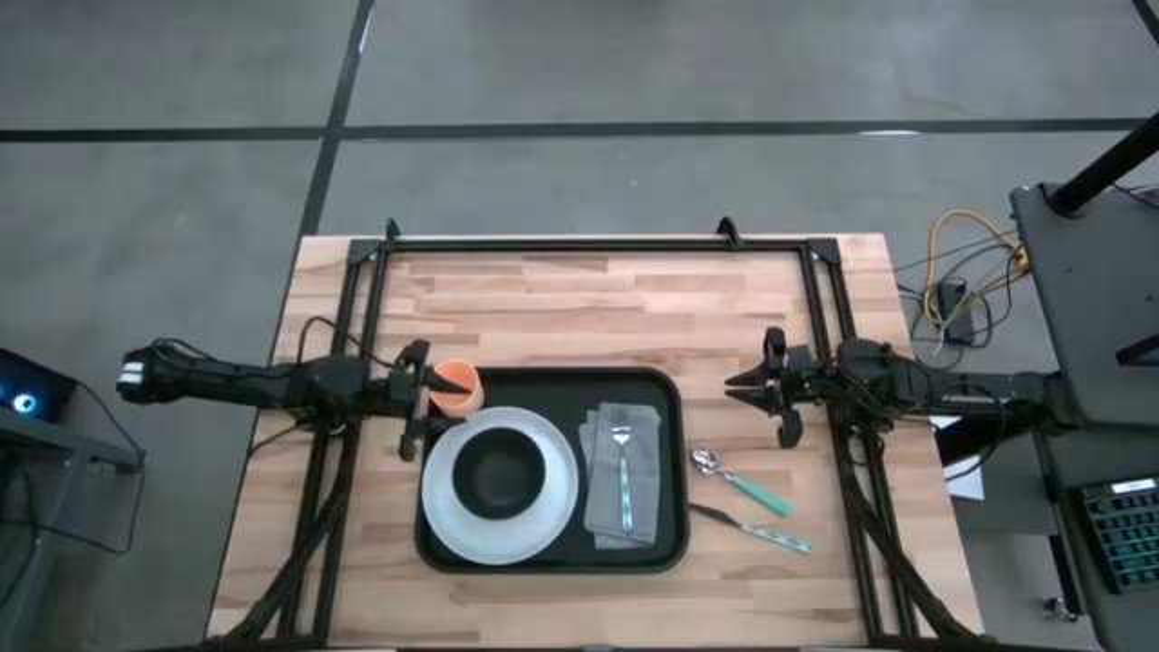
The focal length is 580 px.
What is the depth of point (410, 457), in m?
0.850
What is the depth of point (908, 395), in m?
0.837
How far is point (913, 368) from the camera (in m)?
0.854
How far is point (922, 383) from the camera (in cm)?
84.4
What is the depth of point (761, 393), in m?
0.875
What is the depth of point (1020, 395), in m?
0.821
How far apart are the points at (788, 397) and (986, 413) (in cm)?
31.2
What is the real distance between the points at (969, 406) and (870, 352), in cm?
23.6
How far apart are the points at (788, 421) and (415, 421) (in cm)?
55.1
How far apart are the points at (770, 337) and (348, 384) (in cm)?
63.5
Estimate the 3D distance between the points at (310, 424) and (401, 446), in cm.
17.4
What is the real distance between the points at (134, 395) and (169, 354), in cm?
8.7
